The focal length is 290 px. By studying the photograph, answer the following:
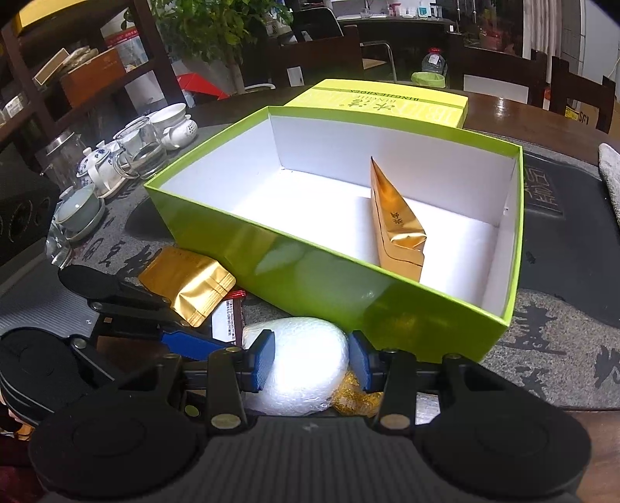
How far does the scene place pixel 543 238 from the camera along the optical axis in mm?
221

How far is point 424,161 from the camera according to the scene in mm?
241

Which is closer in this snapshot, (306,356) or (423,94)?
(306,356)

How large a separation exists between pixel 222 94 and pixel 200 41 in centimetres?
30.8

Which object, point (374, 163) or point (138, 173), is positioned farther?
point (138, 173)

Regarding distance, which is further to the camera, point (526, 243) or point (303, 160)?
point (303, 160)

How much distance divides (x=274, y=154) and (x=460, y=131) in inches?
8.94

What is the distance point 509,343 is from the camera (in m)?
0.172

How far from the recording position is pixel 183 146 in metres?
0.486

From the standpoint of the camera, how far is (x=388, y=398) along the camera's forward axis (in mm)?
67

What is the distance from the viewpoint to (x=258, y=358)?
100 millimetres

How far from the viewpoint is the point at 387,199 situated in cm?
20.8

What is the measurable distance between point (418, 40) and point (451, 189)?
95.07 inches

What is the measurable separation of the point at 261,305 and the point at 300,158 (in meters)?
0.195

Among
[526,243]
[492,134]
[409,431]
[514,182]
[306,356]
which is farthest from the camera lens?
[492,134]

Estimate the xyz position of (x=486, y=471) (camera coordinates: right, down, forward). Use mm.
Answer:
(32, 37, 35)

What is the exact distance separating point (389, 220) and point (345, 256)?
81mm

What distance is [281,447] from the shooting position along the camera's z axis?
0.049m

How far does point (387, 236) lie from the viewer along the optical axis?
0.183 meters

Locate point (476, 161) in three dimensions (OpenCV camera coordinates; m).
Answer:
(0.144, -0.093, 0.207)

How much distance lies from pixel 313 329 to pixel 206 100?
1.307 m

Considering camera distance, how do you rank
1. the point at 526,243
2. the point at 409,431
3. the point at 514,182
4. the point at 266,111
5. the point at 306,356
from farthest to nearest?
the point at 266,111
the point at 526,243
the point at 514,182
the point at 306,356
the point at 409,431

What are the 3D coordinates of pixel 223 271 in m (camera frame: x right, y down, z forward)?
(-0.068, 0.002, 0.222)
